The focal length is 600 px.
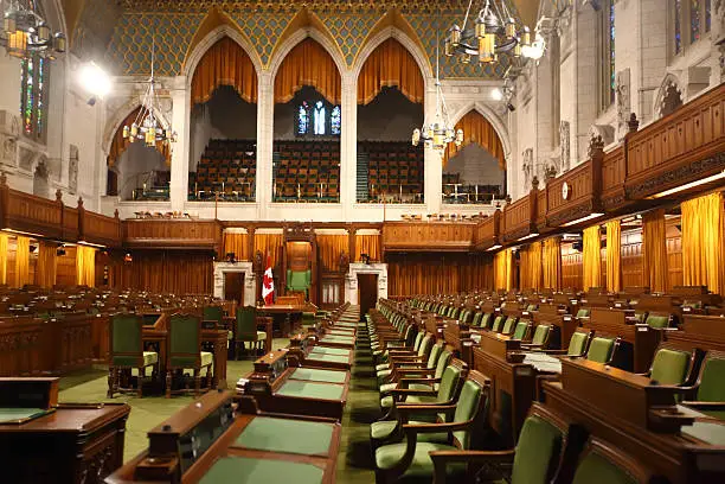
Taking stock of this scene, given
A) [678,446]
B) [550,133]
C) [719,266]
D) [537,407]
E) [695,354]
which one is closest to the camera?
[678,446]

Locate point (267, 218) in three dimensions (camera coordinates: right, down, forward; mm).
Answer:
(-3502, -848, 22172)

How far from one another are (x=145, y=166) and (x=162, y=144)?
437 cm

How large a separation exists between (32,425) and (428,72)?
2244cm

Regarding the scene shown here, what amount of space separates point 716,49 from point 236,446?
10.5 meters

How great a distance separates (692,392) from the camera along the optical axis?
3.10 m

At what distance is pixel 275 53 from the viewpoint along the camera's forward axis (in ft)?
76.8

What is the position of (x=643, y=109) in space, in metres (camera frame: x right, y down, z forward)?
(5.69, -2.67, 12.22)

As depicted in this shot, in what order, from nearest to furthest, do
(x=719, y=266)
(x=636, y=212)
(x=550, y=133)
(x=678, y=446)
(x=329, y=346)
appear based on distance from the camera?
(x=678, y=446), (x=329, y=346), (x=719, y=266), (x=636, y=212), (x=550, y=133)

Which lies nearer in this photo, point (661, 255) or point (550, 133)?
point (661, 255)

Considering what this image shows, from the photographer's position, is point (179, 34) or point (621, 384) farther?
point (179, 34)

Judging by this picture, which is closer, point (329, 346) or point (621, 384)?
point (621, 384)

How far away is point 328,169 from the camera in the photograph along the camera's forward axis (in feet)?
84.1

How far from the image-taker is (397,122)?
29.2m

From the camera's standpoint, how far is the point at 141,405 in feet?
19.9

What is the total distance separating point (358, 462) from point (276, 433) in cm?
215

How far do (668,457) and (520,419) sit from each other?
1636 millimetres

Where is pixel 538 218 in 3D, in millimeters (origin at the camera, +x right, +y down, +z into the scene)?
(4122, -541, 14148)

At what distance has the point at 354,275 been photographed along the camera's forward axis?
19.8 metres

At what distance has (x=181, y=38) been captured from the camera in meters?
22.8

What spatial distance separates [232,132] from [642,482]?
1155 inches

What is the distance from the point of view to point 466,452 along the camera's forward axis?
232 centimetres

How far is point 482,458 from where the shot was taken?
231cm
